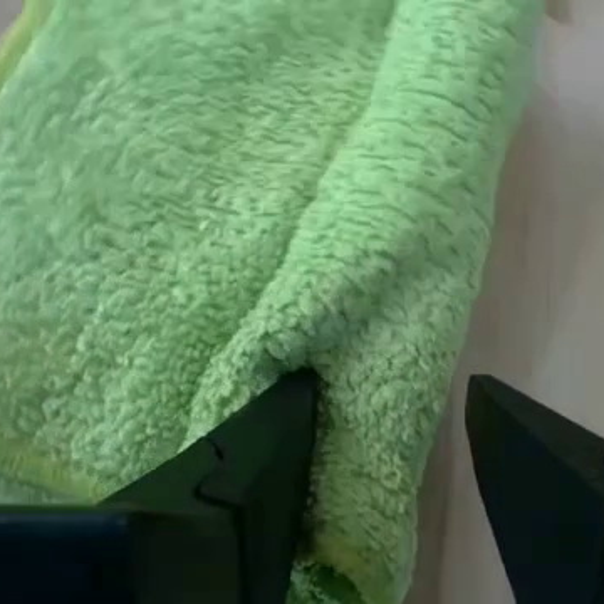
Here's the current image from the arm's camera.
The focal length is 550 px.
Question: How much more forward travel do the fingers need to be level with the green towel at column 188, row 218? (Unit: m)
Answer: 0.019 metres.

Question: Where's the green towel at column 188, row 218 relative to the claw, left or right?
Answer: Left.

